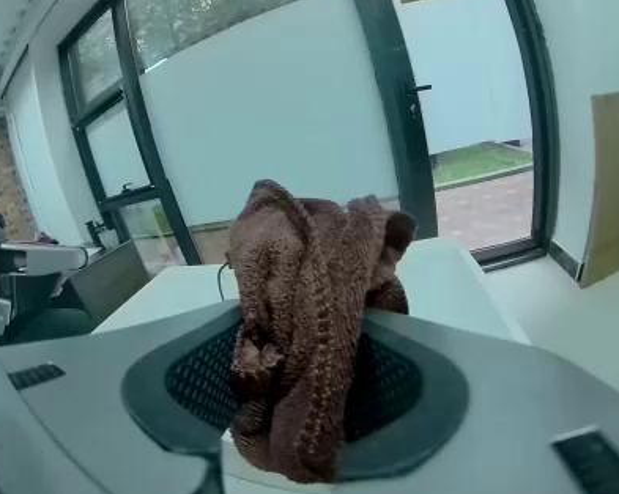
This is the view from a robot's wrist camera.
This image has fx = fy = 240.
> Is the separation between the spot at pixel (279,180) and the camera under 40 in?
No
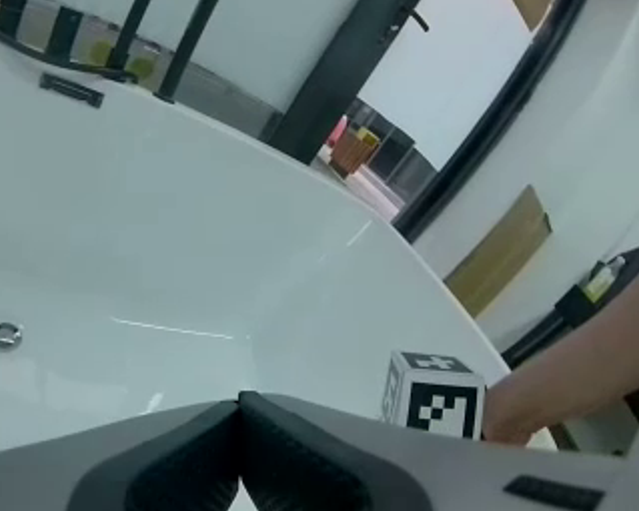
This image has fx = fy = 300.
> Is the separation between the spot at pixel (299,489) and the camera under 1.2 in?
No
